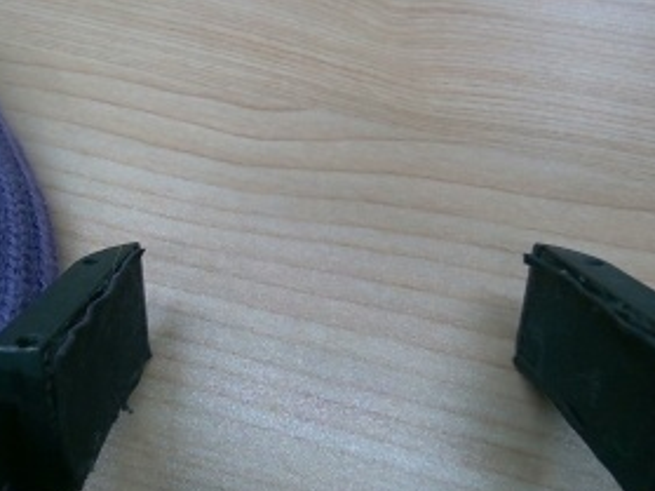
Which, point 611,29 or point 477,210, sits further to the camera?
point 611,29

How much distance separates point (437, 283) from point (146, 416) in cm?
6.6

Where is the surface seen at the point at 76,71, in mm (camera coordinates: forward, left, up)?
(137, 70, 49)

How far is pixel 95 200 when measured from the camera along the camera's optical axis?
0.117m

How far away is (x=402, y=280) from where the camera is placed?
112 millimetres

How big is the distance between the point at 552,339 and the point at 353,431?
0.039 m

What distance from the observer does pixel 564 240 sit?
0.120m

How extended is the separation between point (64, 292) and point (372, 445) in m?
0.061

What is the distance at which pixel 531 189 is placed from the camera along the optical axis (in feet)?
0.414

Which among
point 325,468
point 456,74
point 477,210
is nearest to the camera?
point 325,468

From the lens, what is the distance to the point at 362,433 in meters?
0.097

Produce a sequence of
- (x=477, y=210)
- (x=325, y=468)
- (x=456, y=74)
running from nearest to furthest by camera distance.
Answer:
1. (x=325, y=468)
2. (x=477, y=210)
3. (x=456, y=74)

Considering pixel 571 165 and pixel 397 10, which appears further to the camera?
pixel 397 10

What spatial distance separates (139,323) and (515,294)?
3.04 inches

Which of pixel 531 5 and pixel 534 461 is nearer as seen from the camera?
pixel 534 461

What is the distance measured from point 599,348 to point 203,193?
0.086 meters

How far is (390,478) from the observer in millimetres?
93

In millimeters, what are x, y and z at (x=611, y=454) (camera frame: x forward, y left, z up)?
(72, -38, -28)

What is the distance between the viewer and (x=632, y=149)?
134mm

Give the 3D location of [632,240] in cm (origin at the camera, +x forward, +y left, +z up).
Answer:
(12.1, -6.9, 0.1)

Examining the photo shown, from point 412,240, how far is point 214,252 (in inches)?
1.75

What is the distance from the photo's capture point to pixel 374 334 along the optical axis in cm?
10.6

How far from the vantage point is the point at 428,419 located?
99 mm
